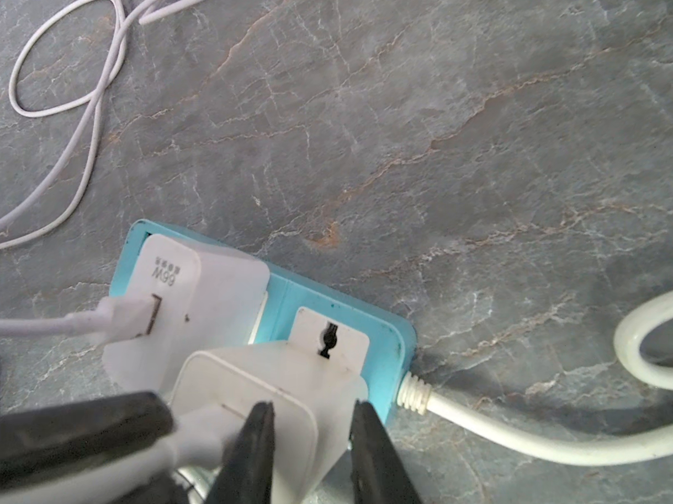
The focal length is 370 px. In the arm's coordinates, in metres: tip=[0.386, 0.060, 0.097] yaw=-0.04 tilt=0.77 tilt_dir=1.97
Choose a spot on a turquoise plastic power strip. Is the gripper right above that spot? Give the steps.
Turquoise plastic power strip: at (292, 290)
Spot straight below the gripper: (309, 428)
Offset right in the picture ~ -0.027 m
Offset up in the picture ~ 0.034 m
Picture right, in the arm's axes = (cos(yaw), sin(yaw)) = (cos(-0.04), sin(-0.04)) = (0.999, -0.040)
Picture up, in the arm's axes = (-sin(yaw), cos(yaw)) = (0.040, 0.999)
Move = offset right * picture right + offset up * picture up = -0.027 * (0.999, -0.040) + 0.034 * (0.040, 0.999) = (-0.026, 0.035) m
Goal = tip + move = (0.386, 0.060) + (-0.026, 0.035) = (0.360, 0.095) m
Length of the move = sqrt((-0.026)**2 + 0.035**2) = 0.044 m
Lined up (within 0.02 m)? 0.044 >= 0.02, so no
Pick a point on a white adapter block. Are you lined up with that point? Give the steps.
White adapter block: at (208, 281)
Spot straight below the gripper: (309, 428)
Offset right in the picture ~ -0.044 m
Offset up in the picture ~ 0.035 m
Picture right, in the arm's axes = (cos(yaw), sin(yaw)) = (cos(-0.04), sin(-0.04)) = (0.999, -0.040)
Picture up, in the arm's axes = (-sin(yaw), cos(yaw)) = (0.040, 0.999)
Move = offset right * picture right + offset up * picture up = -0.044 * (0.999, -0.040) + 0.035 * (0.040, 0.999) = (-0.043, 0.037) m
Goal = tip + move = (0.386, 0.060) + (-0.043, 0.037) = (0.343, 0.097) m
Length of the move = sqrt((-0.043)**2 + 0.037**2) = 0.057 m
Lined up (within 0.02 m)? 0.057 >= 0.02, so no
